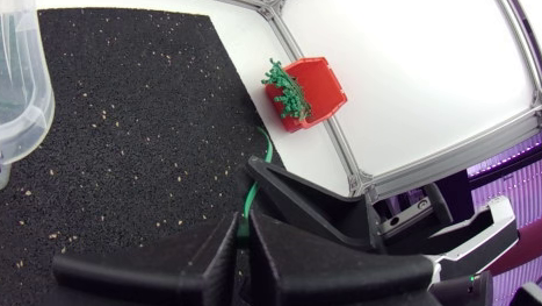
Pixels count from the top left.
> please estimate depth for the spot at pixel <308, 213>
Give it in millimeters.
137 millimeters.
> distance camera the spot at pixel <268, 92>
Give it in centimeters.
62.4 centimeters.
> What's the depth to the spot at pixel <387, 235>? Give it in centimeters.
14.5 centimeters.
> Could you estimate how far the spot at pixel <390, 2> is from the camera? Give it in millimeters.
665 millimeters.
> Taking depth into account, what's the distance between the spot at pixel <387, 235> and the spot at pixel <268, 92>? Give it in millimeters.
523 millimeters.
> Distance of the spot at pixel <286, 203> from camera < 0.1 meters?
Nope.
